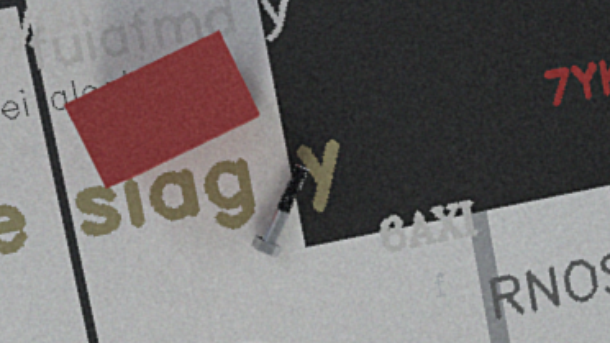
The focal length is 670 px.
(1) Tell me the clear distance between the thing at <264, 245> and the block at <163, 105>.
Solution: 2.2 centimetres
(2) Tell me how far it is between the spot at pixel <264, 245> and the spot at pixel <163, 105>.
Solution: 6.7 centimetres
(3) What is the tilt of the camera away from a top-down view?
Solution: 6 deg
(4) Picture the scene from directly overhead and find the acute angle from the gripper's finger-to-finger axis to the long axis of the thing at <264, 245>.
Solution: 68 deg
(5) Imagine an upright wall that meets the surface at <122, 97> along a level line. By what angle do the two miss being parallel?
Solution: 90 deg
